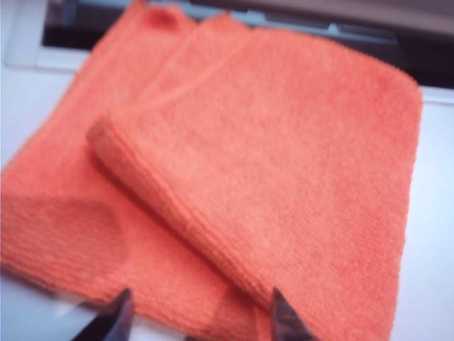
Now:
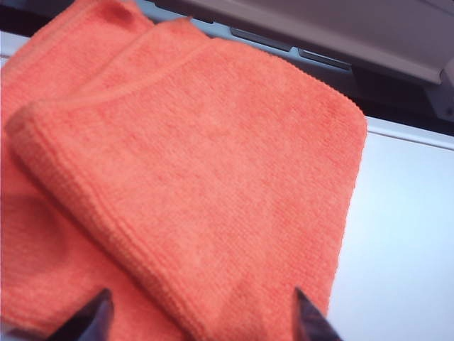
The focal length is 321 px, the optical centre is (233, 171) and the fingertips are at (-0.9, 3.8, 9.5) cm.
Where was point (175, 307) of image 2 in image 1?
[251, 286]
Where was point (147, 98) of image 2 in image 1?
[200, 95]
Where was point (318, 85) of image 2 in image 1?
[365, 60]
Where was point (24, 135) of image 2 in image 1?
[105, 140]
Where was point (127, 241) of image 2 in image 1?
[202, 228]
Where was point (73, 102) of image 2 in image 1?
[141, 107]
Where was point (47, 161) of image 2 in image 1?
[127, 161]
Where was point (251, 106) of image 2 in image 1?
[299, 90]
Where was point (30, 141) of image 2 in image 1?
[111, 144]
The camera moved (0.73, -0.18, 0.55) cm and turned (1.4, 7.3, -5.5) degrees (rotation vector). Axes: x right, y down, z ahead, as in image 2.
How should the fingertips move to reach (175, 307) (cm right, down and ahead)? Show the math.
Match in image 1: (251, 286)
Lens distortion: small
With the camera's turn undone = (251, 286) rotated by (-1.4, -7.3, 5.5) degrees = (198, 295)
Parallax in x = 198 - 175 = 23 px
Pixels from centre = 198 - 233 = -35 px
Depth = (focal length × move right - pixels from centre × move ahead) / parallax = (321 × 0.73 - (-35) × 0.55) / 23 = (234.33 - (-19.25)) / 23 = 253.58 / 23 = 11.0 cm
Right of the camera = (x - centre x) × depth / focal length = (175 - 233) × 11.0 / 321 = -2.0 cm
Down from the camera = (y - centre y) × depth / focal length = (307 - 171) × 11.0 / 321 = 4.7 cm
Offset = (right, down, depth) - fingertips = (-2.0, 4.7, 11.0) - (-0.9, 3.8, 9.5) = (-1.1, 0.9, 1.5) cm
Between the fingers? maybe
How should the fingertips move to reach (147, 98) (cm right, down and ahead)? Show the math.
Match in image 1: (200, 95)
Lens distortion: small
With the camera's turn undone = (200, 95) rotated by (-1.4, -7.3, 5.5) degrees = (166, 97)
Parallax in x = 166 - 147 = 19 px
Pixels from centre = 166 - 233 = -67 px
Depth = (focal length × move right - pixels from centre × move ahead) / parallax = (321 × 0.73 - (-67) × 0.55) / 19 = (234.33 - (-36.85)) / 19 = 271.18 / 19 = 14.3 cm
Right of the camera = (x - centre x) × depth / focal length = (147 - 233) × 14.3 / 321 = -3.8 cm
Down from the camera = (y - centre y) × depth / focal length = (98 - 171) × 14.3 / 321 = -3.3 cm
Offset = (right, down, depth) - fingertips = (-3.8, -3.3, 14.3) - (-0.9, 3.8, 9.5) = (-2.9, -7.1, 4.8) cm
Between the fingers? no
